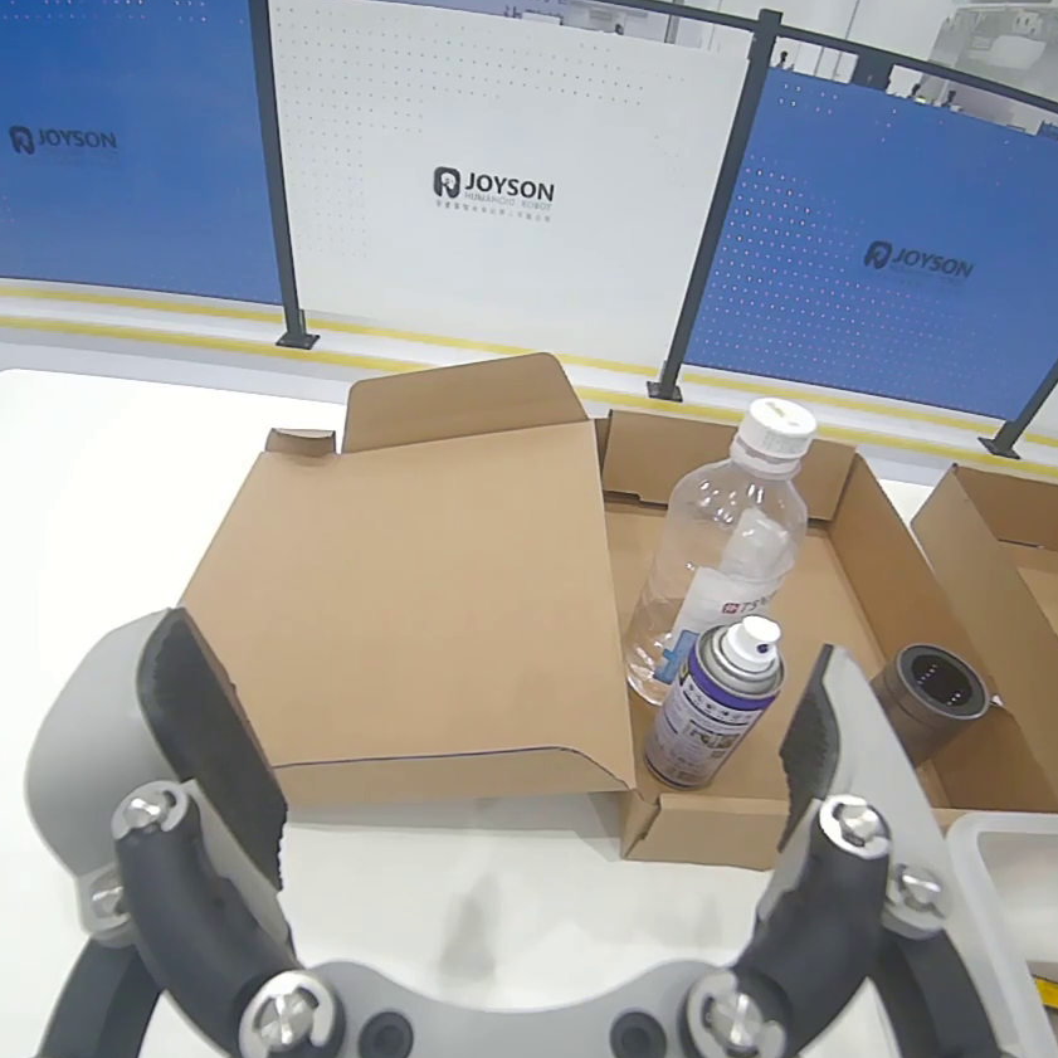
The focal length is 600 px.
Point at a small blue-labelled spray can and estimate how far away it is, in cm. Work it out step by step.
Pixel: (717, 707)
Edges: (679, 675), (754, 724)
Apparent size = sqrt((754 - 679)^2 + (724 - 675)^2) = 90 px
Actual size: about 4.0 cm
Distance = focal length * actual size / apparent size = 600 * 4.0 / 90 = 26.7 cm
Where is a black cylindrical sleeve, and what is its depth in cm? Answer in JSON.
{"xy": [932, 692], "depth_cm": 32.4}
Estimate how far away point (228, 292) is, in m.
2.238
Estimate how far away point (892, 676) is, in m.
0.319
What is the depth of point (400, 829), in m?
0.302
